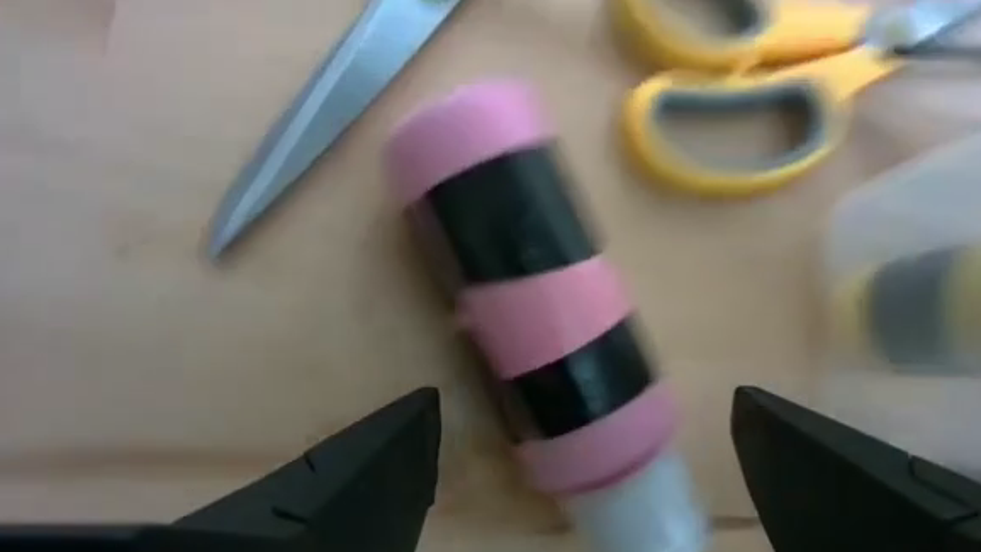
wrist view, how much up or down to line the jaws with the pink-and-black paint bottle at (537,323)? Roughly is fine.
up by 0.02 m
By how much, and which way, is the pink-and-black paint bottle at (537,323) off to the side of the gripper? Roughly is fine.
left by 0.01 m
left/right distance from the fingertips to the blurred yellow-and-black bottle at (978,306)
[1] left by 0.09 m
[2] right by 0.09 m
2
